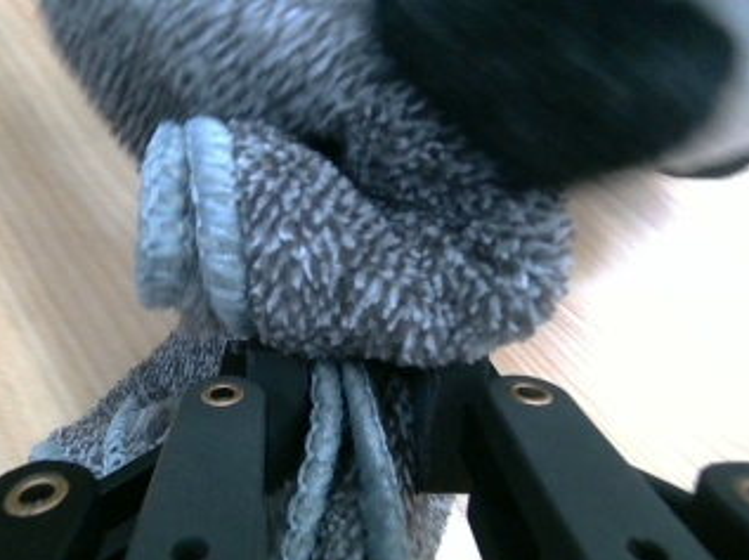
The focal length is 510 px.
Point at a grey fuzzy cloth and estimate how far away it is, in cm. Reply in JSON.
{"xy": [341, 242], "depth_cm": 7.8}
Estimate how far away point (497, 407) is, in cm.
7.0
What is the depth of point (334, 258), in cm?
7.7
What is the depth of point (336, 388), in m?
0.081
